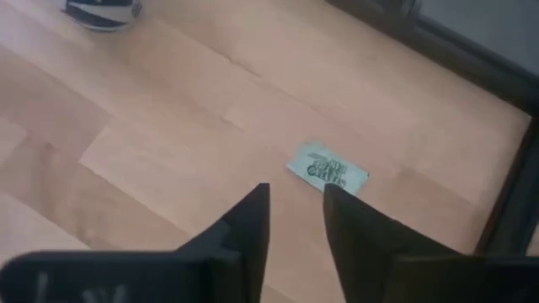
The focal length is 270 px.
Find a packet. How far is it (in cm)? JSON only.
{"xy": [327, 172], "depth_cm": 22.8}
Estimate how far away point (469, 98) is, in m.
0.247
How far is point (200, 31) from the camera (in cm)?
24.9
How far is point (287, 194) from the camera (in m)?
0.224
